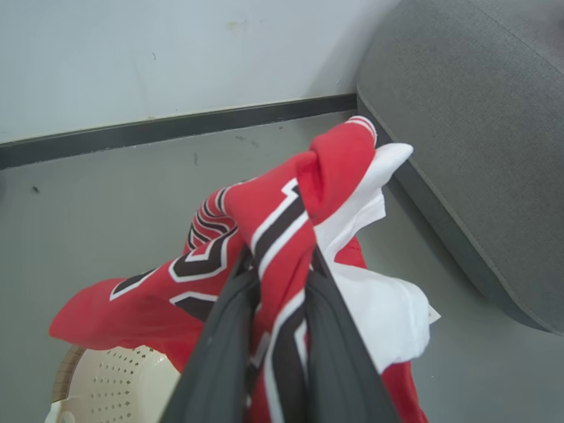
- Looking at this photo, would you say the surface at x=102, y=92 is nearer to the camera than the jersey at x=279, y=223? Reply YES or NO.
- NO
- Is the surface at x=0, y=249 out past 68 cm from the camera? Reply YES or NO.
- NO
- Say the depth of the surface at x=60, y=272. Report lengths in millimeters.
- I'd estimate 388 mm.
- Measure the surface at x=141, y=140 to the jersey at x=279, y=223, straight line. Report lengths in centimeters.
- approx 51.7 cm
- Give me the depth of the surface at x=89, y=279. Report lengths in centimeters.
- It's about 39.2 cm away.
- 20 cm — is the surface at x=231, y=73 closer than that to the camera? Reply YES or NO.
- NO
